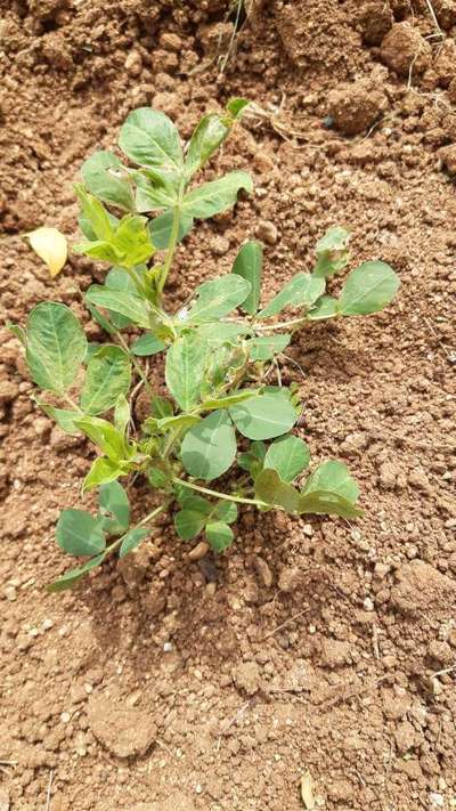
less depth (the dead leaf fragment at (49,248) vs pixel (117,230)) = Pixel (117,230)
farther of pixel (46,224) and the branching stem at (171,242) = Pixel (46,224)
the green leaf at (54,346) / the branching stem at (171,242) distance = 7.4 cm
